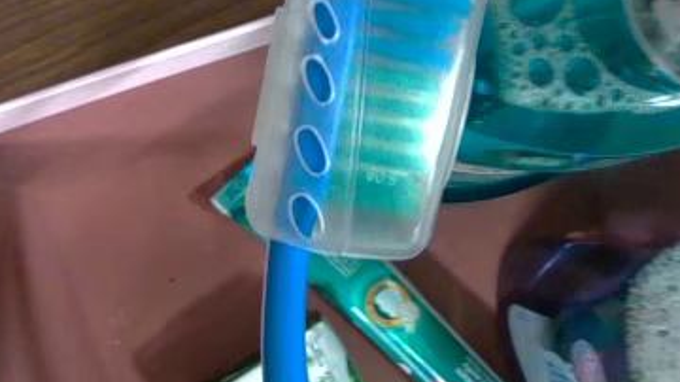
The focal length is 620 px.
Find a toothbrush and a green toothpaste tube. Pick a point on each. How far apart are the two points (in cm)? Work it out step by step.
Toothbrush: at (378, 19), depth ~ 7.9 cm
Green toothpaste tube: at (361, 286), depth ~ 20.8 cm
Offset in the image plane ~ 3.8 cm
Depth offset = 20.8 - 7.9 = 12.9 cm
Straight-line distance = sqrt(offset in the image plane**2 + depth offset**2) = sqrt(3.8**2 + 12.9**2) = 13.4 cm
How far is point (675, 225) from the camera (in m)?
0.18
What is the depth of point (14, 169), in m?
0.17
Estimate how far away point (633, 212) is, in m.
0.20
